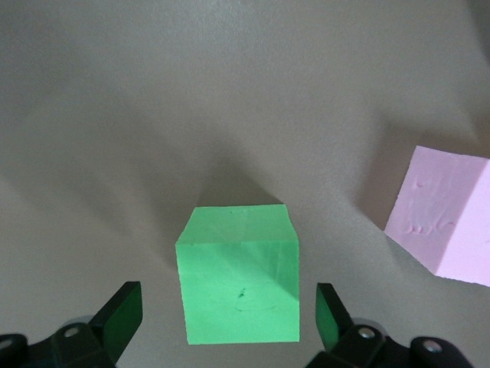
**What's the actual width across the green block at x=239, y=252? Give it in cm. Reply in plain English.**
The real-world width of the green block at x=239, y=252 is close to 5.8 cm.

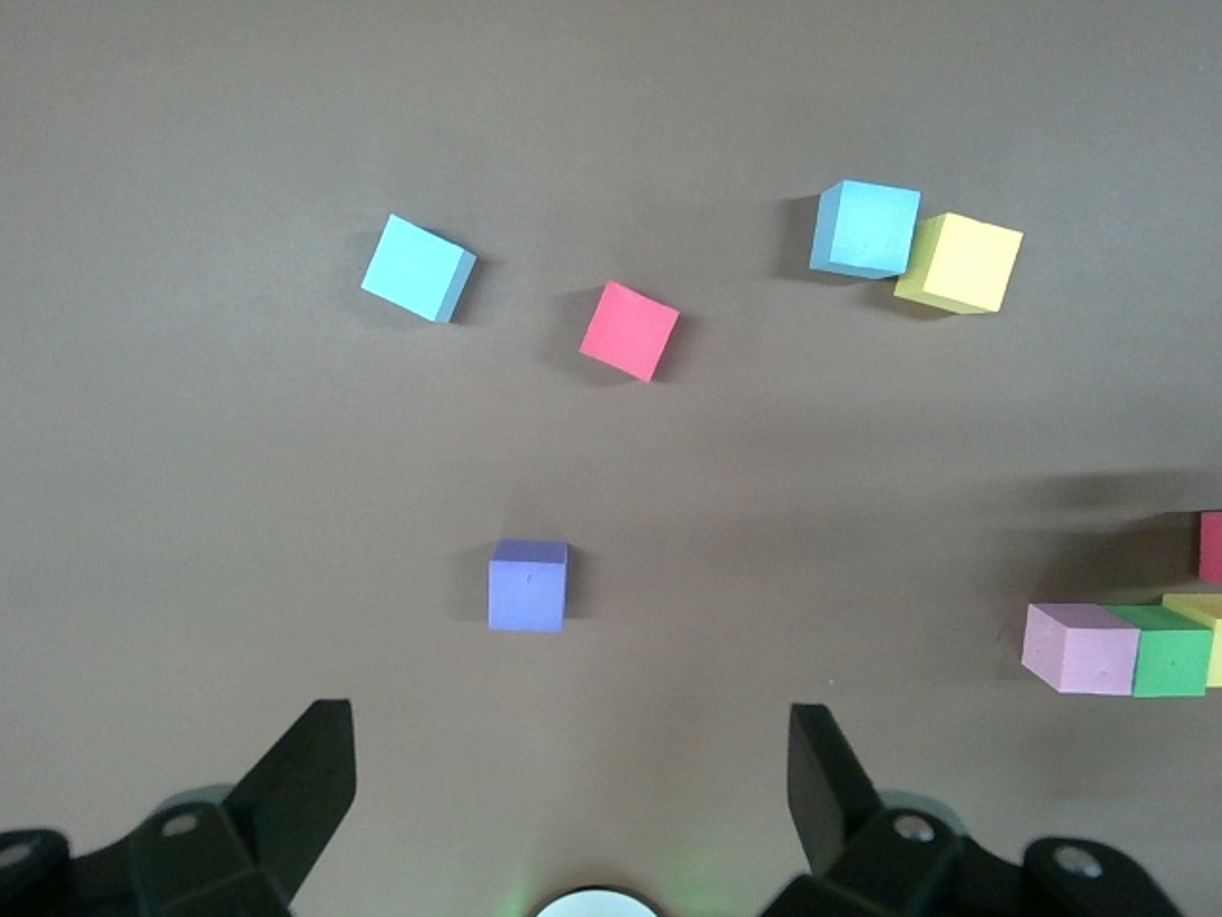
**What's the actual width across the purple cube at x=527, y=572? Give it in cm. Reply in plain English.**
The real-world width of the purple cube at x=527, y=572 is close to 6.0 cm.

